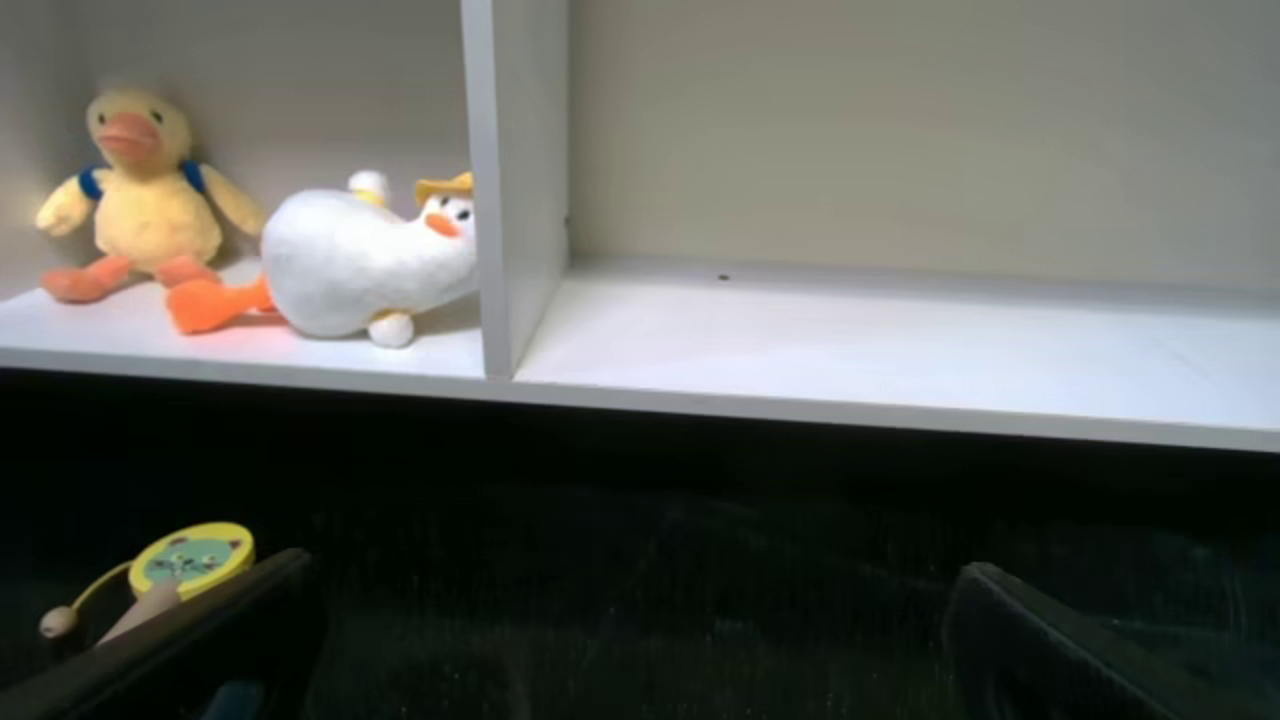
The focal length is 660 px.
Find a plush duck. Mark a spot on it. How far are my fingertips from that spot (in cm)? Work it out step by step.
Where the fingertips would meet: at (638, 567), depth ≈ 9.9 cm
Plush duck: at (363, 267), depth ≈ 31.1 cm
Ahead = object depth - fingertip depth = 31.1 - 9.9 = 21.2 cm
Right of the fingertips ≈ -13.0 cm
Down from the fingertips ≈ -7.8 cm
Straight-line distance = sqrt(ahead^2 + right^2 + down^2) = sqrt(21.2^2 + (-13.0)^2 + (-7.8)^2) = 26.1 cm
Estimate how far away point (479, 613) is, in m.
0.300
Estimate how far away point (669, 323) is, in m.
0.371
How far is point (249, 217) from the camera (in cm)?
42.0
